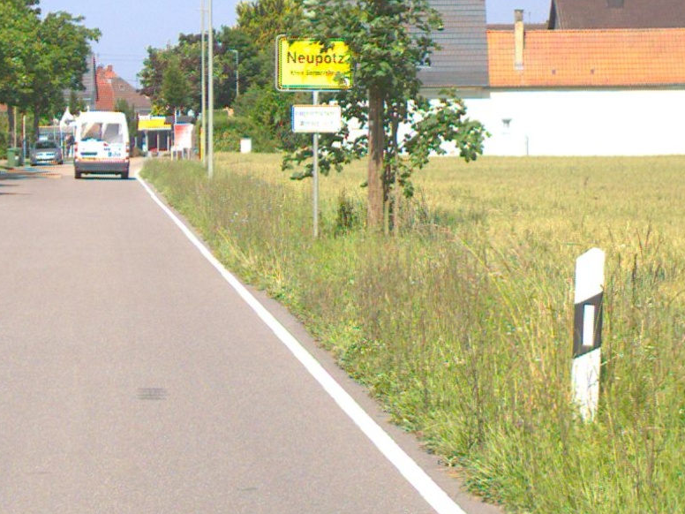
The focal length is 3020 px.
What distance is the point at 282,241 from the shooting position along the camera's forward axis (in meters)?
35.7

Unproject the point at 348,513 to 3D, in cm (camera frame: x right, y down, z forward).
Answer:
(2, 108, 1291)

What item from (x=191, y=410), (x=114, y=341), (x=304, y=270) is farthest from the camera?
(x=304, y=270)

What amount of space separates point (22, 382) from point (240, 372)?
5.49 ft

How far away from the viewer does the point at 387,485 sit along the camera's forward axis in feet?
45.5

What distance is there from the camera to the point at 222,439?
15.9m

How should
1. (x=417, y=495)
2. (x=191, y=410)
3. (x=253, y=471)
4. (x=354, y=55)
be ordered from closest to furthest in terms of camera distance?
(x=417, y=495), (x=253, y=471), (x=191, y=410), (x=354, y=55)

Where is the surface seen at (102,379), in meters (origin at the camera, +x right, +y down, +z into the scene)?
(-1.56, 0.79, 19.71)

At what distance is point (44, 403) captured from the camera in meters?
17.9

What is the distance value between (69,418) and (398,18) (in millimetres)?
20644

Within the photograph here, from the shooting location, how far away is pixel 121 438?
15.9 m

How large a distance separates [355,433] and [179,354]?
572 cm

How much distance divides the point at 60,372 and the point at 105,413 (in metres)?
2.78

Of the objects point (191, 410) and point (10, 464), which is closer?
point (10, 464)

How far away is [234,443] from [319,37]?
2210cm

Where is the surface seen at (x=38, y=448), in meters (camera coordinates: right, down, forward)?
(-1.56, 0.97, 15.45)

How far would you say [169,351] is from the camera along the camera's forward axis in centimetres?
2233

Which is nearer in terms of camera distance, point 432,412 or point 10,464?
point 10,464

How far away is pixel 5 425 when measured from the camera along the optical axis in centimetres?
1661

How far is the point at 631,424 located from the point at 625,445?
2.81ft

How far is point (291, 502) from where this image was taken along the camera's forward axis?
13232 mm

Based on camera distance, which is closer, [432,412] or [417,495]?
[417,495]

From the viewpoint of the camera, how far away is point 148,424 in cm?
1677
